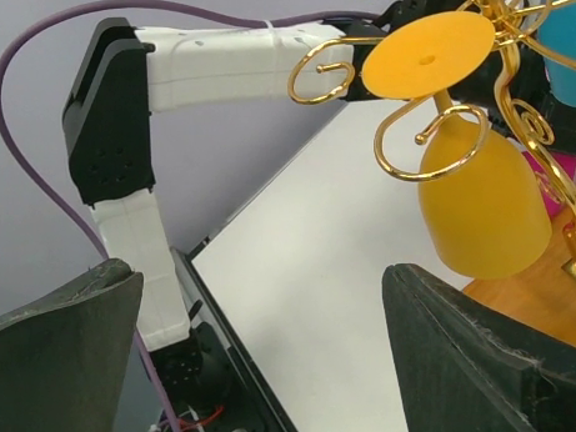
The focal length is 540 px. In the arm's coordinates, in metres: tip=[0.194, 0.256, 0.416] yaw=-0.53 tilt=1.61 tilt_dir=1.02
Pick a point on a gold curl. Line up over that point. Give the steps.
Gold curl: pixel (352, 41)
Spot straight below the gripper: below the picture
Error right in the picture ≈ -0.006 m
Error up in the picture ≈ 0.312 m
Picture right, in the arm's axes = (cos(yaw), sin(yaw)) = (cos(-0.53), sin(-0.53)) = (0.863, -0.506)
Picture up, in the arm's axes = (-sin(yaw), cos(yaw)) = (0.506, 0.863)
Move = error right × picture right + error up × picture up = -0.006 × (0.863, -0.506) + 0.312 × (0.506, 0.863) = (0.153, 0.272) m
New position = tip + move = (0.194, 0.256) + (0.153, 0.272) = (0.347, 0.528) m
Length of the move = √(0.153² + 0.272²) = 0.312 m
Lined up before moving (within 0.02 m)? 0.312 ≥ 0.02, so no
